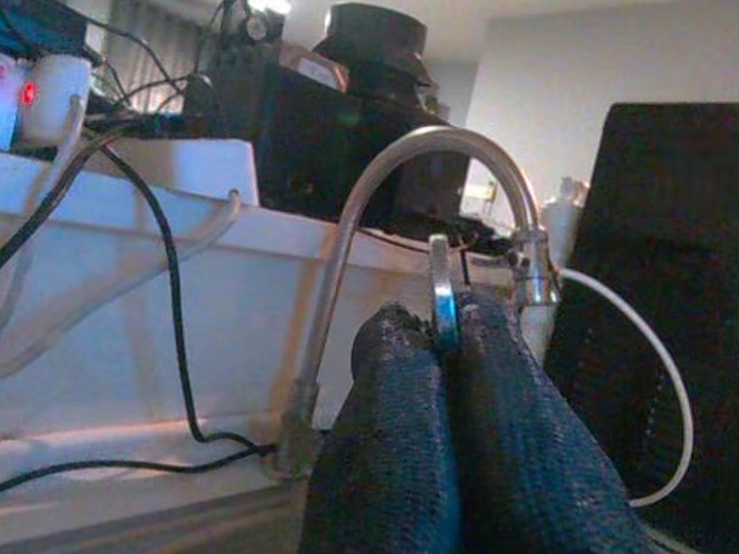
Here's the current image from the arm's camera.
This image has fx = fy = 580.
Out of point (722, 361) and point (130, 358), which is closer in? Point (130, 358)
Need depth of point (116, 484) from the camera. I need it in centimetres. 46.2 cm
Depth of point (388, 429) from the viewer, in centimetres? 6.4 cm
